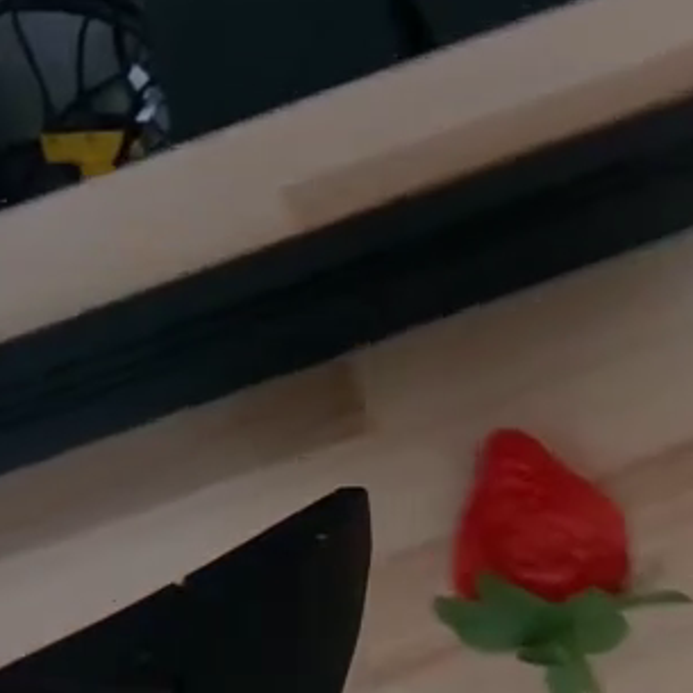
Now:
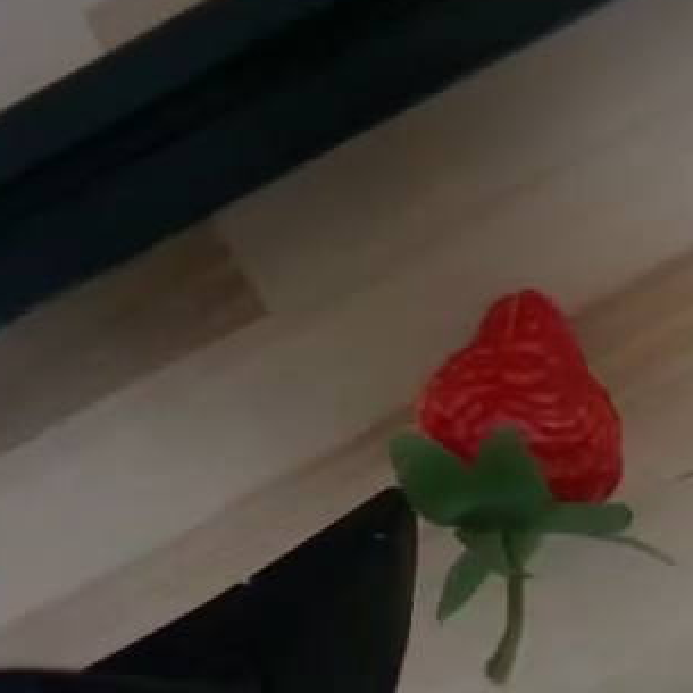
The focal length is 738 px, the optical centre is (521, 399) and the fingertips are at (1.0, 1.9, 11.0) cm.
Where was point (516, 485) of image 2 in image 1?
[525, 605]
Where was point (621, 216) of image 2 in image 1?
[676, 395]
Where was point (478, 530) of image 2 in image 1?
[540, 644]
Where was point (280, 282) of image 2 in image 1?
[391, 409]
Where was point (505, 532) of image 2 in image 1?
[563, 642]
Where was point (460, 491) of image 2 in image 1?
[493, 621]
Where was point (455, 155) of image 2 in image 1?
[546, 331]
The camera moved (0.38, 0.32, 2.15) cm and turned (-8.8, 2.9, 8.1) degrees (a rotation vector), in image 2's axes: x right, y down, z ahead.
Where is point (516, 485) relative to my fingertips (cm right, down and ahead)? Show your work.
In image 1: (525, 605)
Lens distortion: small
Corrected for the turn = (525, 605) rotated by (8.8, -2.9, -8.1) degrees = (508, 487)
Parallax in x = 508 - 516 = -8 px, too small to triangulate
Depth ≈ 9.6 cm
Right of the camera = (x - centre x) × depth / focal length = (516 - 521) × 9.6 / 738 = -0.1 cm
Down from the camera = (y - centre y) × depth / focal length = (485 - 399) × 9.6 / 738 = 1.1 cm
From the fingertips = (right, down, depth) - fingertips = (-0.1, 1.1, 9.6) - (1.0, 1.9, 11.0) = (-1.1, -0.8, -1.4) cm
Would the fingertips close on that exact spot? maybe
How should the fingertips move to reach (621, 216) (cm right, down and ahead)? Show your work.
In image 1: (676, 395)
Lens distortion: small
Corrected for the turn = (676, 395) rotated by (8.8, -2.9, -8.1) degrees = (629, 262)
Parallax in y = 262 - 216 = 46 px
Pixels from centre = 262 - 399 = -137 px
Depth = (focal length × move down - pixels from centre × move ahead) / parallax = (738 × 0.32 - (-137) × 2.15) / 46 = (236.16 - (-294.55)) / 46 = 530.71 / 46 = 11.5 cm
Right of the camera = (x - centre x) × depth / focal length = (621 - 521) × 11.5 / 738 = 1.6 cm
Down from the camera = (y - centre y) × depth / focal length = (216 - 399) × 11.5 / 738 = -2.9 cm
From the fingertips = (right, down, depth) - fingertips = (1.6, -2.9, 11.5) - (1.0, 1.9, 11.0) = (0.6, -4.8, 0.5) cm
Would the fingertips close on that exact spot? no
